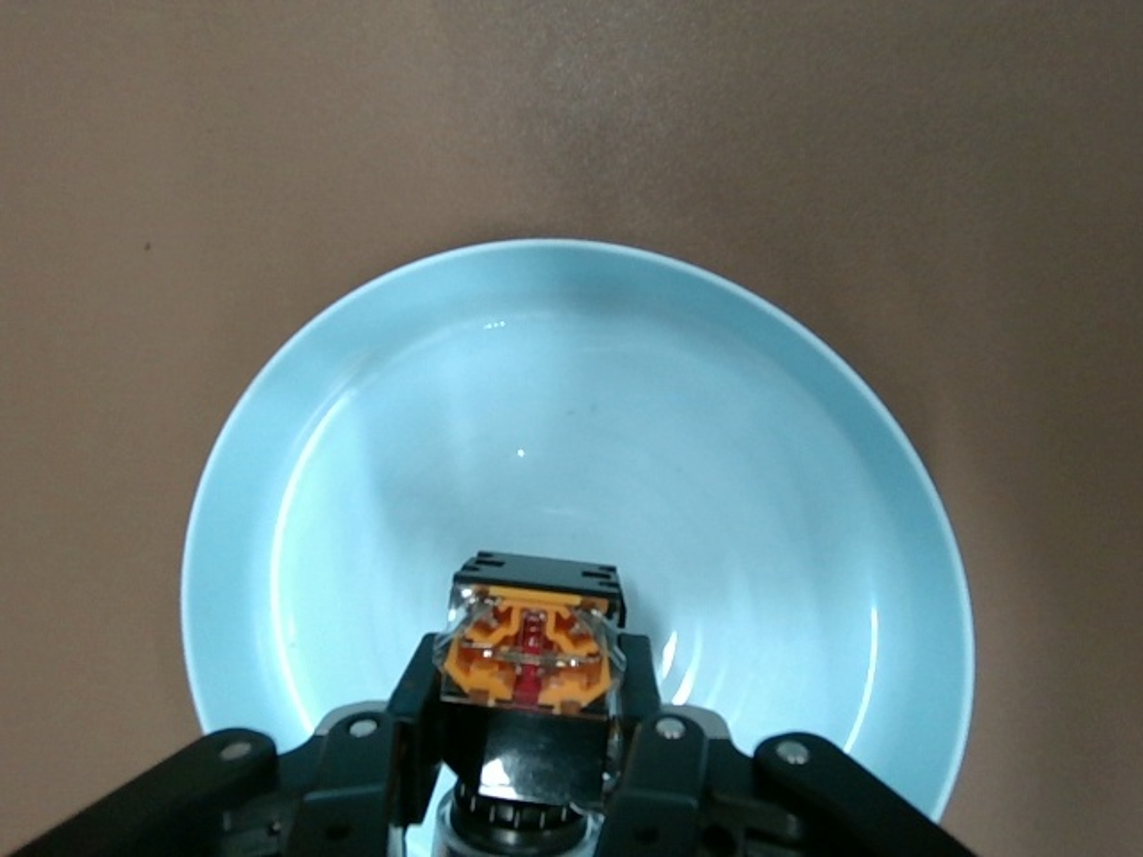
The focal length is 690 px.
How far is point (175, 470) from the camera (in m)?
0.20
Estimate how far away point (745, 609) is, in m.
0.17
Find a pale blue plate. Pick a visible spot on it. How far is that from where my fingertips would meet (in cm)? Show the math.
Where the fingertips would meet: pixel (533, 697), depth: about 16.4 cm
Pale blue plate: pixel (577, 400), depth: about 16.8 cm
Forward = object depth - fingertip depth = 16.8 - 16.4 = 0.4 cm
Right of the fingertips: about 1.0 cm
Down from the fingertips: about -7.1 cm
Total distance = sqrt(forward^2 + right^2 + down^2) = sqrt(0.4^2 + 1.0^2 + (-7.1)^2) = 7.2 cm
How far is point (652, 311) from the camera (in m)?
0.16
